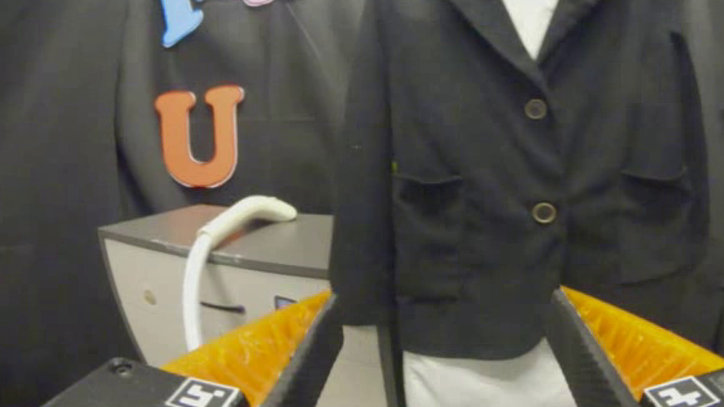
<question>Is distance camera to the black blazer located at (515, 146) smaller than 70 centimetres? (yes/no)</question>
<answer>Yes</answer>
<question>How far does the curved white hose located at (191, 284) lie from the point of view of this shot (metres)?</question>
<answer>0.494 metres</answer>
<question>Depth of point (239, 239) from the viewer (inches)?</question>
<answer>24.9 inches</answer>
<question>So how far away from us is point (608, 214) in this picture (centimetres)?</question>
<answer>39.3 centimetres</answer>
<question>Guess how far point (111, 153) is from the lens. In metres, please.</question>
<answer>1.070 metres</answer>
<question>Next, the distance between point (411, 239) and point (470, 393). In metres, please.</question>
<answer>0.245 metres</answer>
